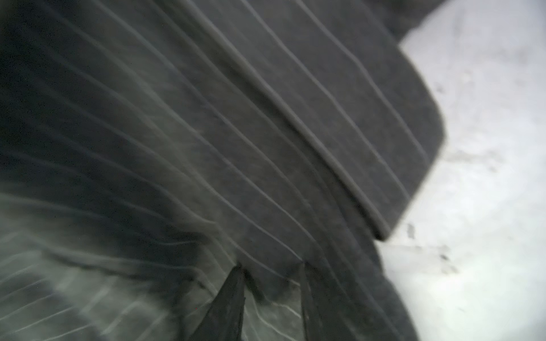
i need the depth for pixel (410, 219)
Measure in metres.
roughly 0.083 m
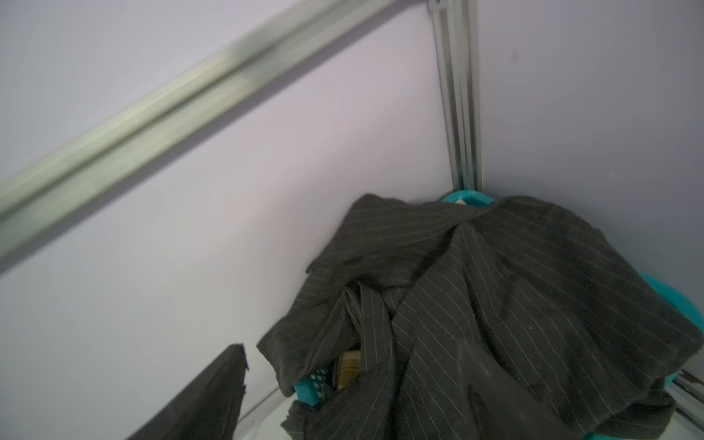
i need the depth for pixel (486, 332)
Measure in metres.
roughly 0.234 m
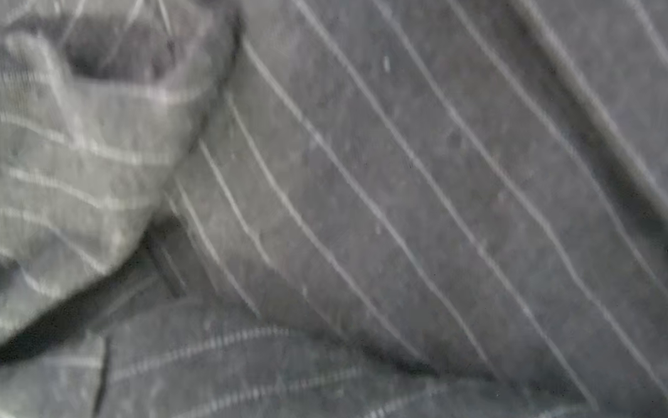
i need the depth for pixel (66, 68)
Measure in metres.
roughly 0.083 m
